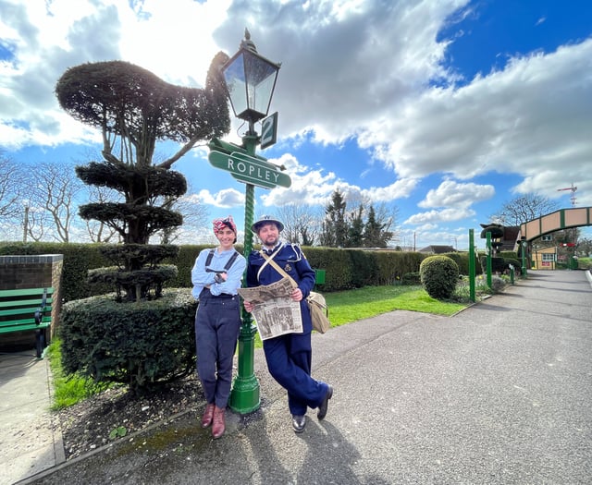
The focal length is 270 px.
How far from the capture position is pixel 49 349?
4.59 m

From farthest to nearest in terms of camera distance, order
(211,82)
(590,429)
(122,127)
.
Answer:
1. (211,82)
2. (122,127)
3. (590,429)

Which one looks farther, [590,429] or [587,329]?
[587,329]

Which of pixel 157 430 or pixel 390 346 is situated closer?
pixel 157 430

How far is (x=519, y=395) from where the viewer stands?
10.2 feet

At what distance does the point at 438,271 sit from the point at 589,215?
76.3 feet

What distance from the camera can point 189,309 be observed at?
8.82 ft

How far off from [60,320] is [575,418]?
5.15 metres

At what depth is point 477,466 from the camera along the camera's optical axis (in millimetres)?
2043

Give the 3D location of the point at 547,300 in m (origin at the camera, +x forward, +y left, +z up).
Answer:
(9.78, -9.19, -2.13)

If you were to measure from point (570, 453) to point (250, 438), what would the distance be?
2647 mm

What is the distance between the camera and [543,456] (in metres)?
2.14

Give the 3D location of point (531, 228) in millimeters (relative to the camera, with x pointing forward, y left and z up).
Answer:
(25188, -22186, 1308)

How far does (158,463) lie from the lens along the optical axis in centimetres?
205

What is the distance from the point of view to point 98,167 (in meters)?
2.94

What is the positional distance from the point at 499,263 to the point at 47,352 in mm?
26126

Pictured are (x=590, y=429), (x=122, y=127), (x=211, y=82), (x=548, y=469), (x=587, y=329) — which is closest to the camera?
(x=548, y=469)

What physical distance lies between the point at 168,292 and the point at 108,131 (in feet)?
7.69

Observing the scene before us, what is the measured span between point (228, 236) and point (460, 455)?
8.89 ft

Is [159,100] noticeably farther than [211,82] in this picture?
No

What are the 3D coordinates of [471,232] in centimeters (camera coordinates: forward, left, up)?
(895, -587, 34)

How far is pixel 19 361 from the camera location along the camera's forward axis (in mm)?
4180

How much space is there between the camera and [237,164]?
261 centimetres
